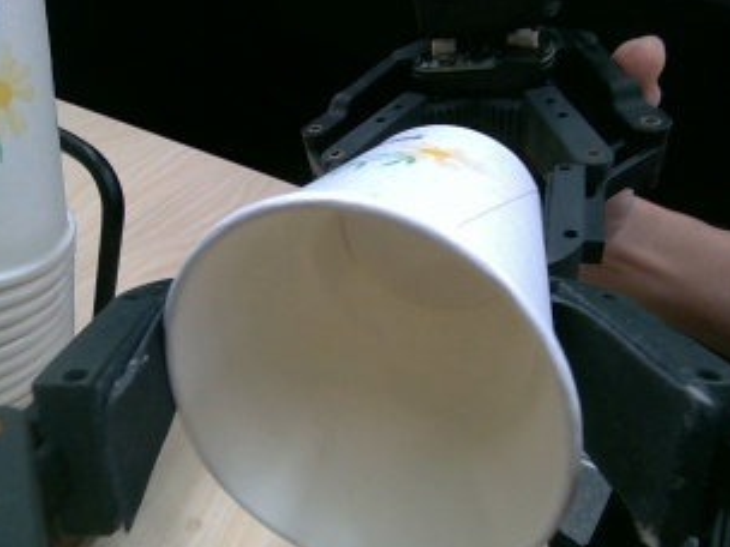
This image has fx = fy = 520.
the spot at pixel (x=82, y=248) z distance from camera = 328 mm.
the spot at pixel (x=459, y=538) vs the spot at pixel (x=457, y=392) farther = The spot at pixel (x=457, y=392).
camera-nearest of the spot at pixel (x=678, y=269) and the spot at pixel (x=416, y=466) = The spot at pixel (x=416, y=466).
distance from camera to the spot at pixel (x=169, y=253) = 359 mm.
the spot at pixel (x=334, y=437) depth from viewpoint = 99 mm.
